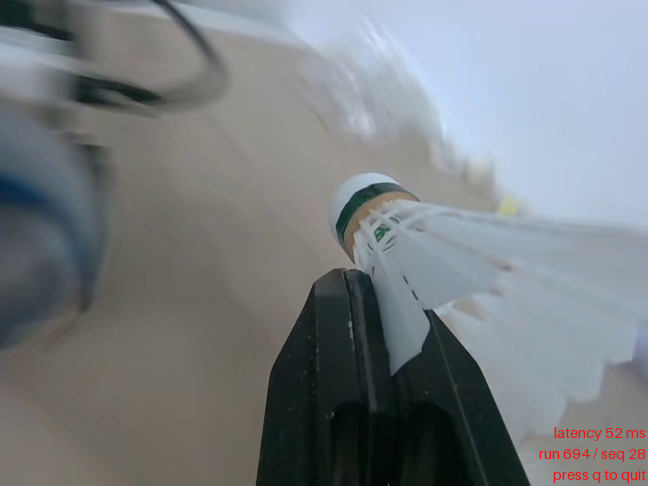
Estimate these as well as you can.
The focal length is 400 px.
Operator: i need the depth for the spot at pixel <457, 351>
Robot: The camera is 6.5 centimeters from the spot at pixel <457, 351>.
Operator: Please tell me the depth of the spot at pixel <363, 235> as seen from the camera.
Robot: Depth: 9.6 centimeters.
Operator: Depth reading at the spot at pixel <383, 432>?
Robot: I'd say 5.8 centimeters.
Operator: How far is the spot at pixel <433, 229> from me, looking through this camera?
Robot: Close to 9.3 centimeters.
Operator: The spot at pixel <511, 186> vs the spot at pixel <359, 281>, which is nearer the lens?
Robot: The spot at pixel <359, 281> sits closer.
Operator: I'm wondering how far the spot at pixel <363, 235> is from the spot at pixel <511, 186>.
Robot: Roughly 56.7 centimeters.
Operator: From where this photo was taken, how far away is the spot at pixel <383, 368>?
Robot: Maybe 6.2 centimeters.
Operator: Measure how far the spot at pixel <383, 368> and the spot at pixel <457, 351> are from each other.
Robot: Around 1.3 centimeters.
